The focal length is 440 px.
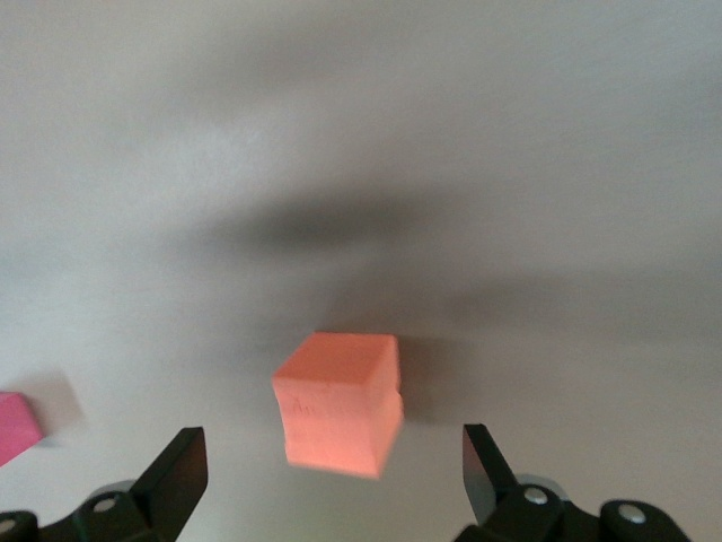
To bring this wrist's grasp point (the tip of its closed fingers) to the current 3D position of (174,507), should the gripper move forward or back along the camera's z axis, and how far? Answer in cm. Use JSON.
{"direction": "back", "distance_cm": 4.1}

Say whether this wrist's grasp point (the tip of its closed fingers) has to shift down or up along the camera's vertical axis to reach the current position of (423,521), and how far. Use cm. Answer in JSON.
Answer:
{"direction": "down", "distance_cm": 12.4}

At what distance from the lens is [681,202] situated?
208mm

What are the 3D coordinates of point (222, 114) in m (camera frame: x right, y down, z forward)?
(-0.089, -0.100, 0.275)

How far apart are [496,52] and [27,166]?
363 millimetres

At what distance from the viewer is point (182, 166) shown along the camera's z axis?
29.6 centimetres

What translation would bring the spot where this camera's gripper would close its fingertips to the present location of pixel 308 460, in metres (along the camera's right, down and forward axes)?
(-0.020, 0.046, 0.081)

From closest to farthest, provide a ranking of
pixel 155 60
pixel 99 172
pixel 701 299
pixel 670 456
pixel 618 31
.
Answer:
pixel 618 31 < pixel 701 299 < pixel 670 456 < pixel 155 60 < pixel 99 172

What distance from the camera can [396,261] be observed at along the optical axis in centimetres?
26.7

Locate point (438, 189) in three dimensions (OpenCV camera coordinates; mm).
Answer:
(42, -47, 246)

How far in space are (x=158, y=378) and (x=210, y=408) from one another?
54 millimetres

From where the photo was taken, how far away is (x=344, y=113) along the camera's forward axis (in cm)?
25.2

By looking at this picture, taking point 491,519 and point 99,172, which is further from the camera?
point 99,172

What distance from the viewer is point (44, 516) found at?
0.506 m

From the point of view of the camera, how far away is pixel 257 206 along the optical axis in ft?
0.940

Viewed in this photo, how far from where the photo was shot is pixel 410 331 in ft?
0.913

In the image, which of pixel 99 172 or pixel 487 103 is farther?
pixel 99 172

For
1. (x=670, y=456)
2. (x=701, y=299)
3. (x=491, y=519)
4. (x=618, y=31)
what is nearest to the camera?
(x=491, y=519)

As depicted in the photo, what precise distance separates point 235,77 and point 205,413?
0.848 feet

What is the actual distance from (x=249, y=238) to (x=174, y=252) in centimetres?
6.8

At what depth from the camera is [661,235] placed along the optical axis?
21.5 cm

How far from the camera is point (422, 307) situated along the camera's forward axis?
0.271 metres

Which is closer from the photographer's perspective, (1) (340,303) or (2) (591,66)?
(2) (591,66)

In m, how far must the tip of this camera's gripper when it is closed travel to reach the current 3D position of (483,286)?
0.132

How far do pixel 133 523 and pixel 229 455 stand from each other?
293 millimetres

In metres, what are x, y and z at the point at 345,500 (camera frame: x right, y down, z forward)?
(-0.014, 0.179, 0.342)

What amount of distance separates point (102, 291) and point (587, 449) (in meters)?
0.377
